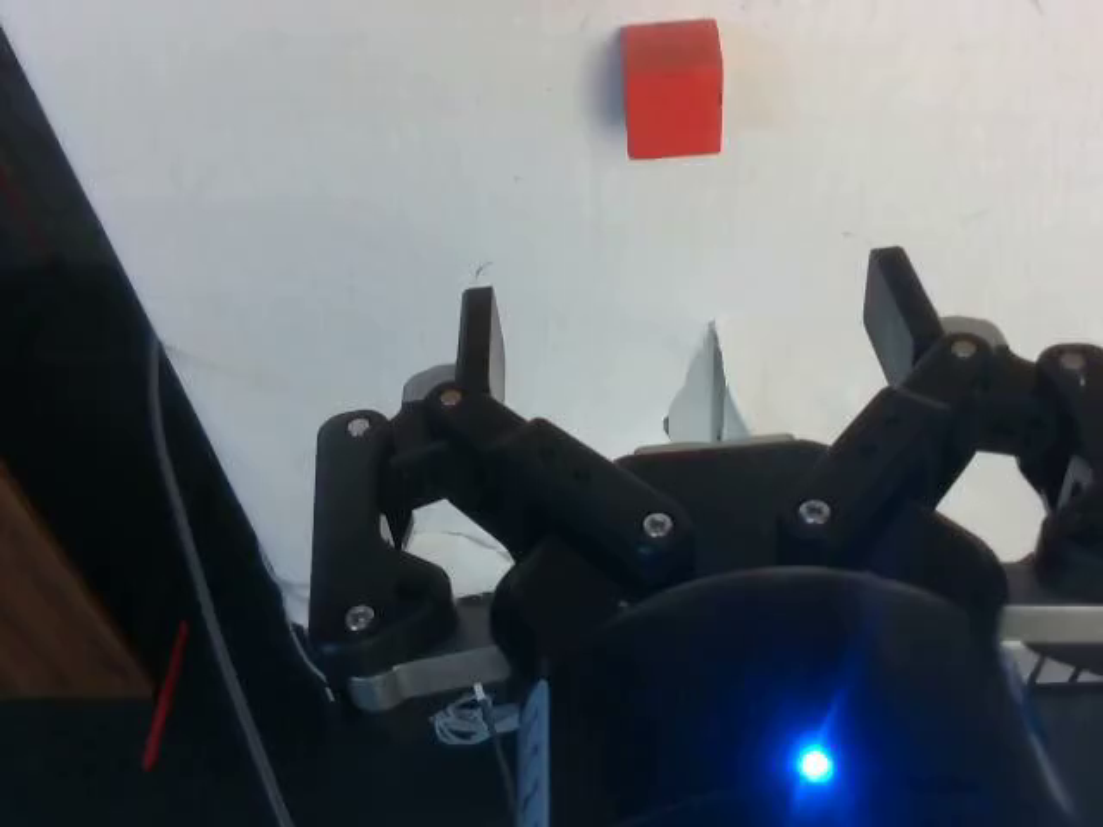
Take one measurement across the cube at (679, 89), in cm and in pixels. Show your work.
True span: about 4.8 cm
Edge pixels: (624, 93), (722, 86)
Span in the image = sqrt((722 - 624)^2 + (93 - 86)^2) = 98 px
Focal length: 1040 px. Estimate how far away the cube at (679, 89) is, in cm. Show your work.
Distance = focal length * true span / span in the image = 1040 * 4.8 / 98 = 50.9 cm
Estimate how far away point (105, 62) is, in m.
0.572
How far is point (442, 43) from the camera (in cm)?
56.0
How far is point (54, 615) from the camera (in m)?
1.112
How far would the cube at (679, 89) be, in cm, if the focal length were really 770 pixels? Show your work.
Distance = focal length * true span / span in the image = 770 * 4.8 / 98 = 37.7 cm
